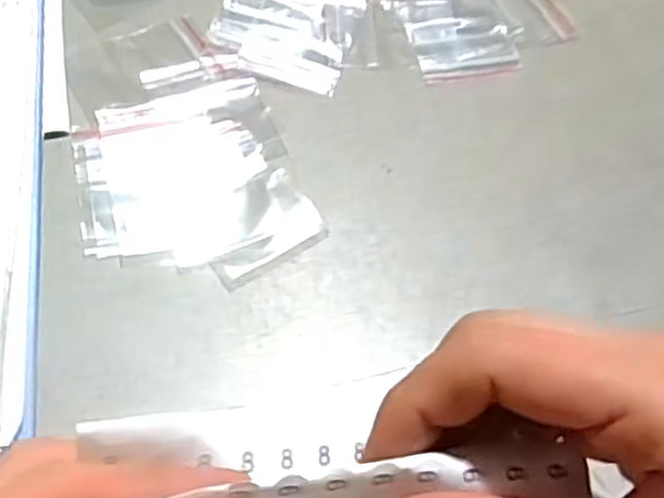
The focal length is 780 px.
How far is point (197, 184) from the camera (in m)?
0.33
